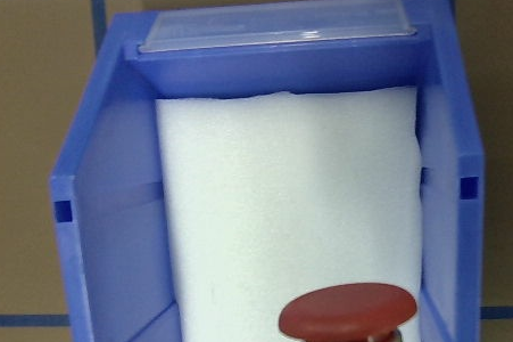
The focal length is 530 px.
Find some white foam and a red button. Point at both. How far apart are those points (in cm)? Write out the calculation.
White foam: pixel (288, 193), depth ≈ 35.2 cm
Red button: pixel (347, 312), depth ≈ 13.2 cm
Gap across the image ≈ 6.1 cm
Depth gap = 35.2 - 13.2 = 22.0 cm
Total distance = √(gap across the image² + depth gap²) = √(6.1² + 22.0²) = 22.8 cm
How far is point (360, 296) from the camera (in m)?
0.14
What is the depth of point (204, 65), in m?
0.31
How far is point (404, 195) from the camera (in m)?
0.35
